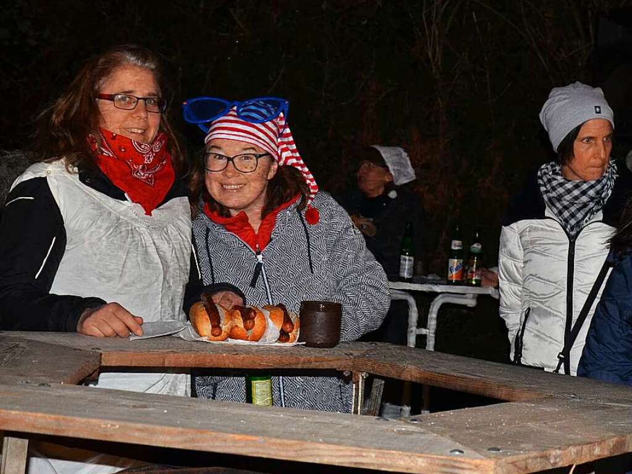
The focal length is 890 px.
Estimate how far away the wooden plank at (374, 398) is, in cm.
303.3
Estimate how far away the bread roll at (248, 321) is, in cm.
277.9
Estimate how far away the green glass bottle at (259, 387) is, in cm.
287.7
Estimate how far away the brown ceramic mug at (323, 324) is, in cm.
280.3
